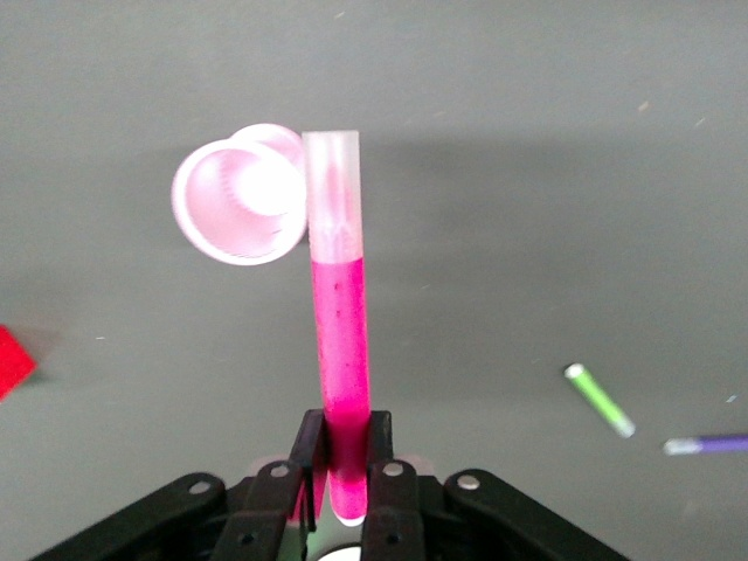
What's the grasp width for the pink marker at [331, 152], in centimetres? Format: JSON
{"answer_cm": 1.5}
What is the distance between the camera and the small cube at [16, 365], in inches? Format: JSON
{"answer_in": 18.4}
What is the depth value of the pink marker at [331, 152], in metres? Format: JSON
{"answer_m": 0.124}
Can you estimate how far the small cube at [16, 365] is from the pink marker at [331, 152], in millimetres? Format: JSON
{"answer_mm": 514}
